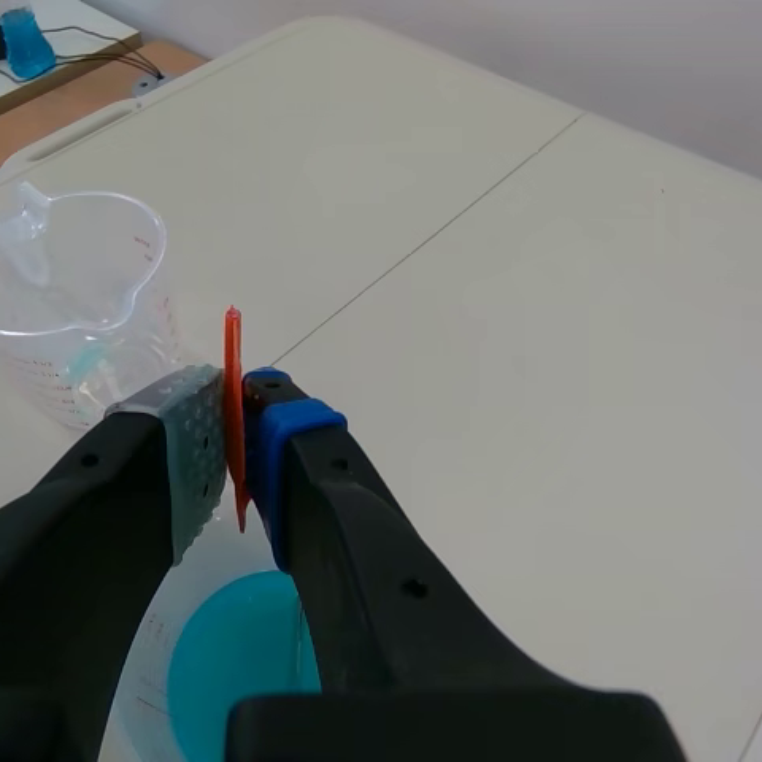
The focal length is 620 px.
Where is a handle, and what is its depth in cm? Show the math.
Pixel: (119, 110)
Edge pixels: (5, 167), (139, 100)
Apparent span = √((139 - 5)² + (167 - 100)²) = 150 px
Real span ≈ 12.0 cm
Depth = focal length × real span / apparent span = 620 × 12.0 / 150 = 49.6 cm
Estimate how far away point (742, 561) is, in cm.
27.3
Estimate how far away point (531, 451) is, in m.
0.309
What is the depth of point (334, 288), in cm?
37.8
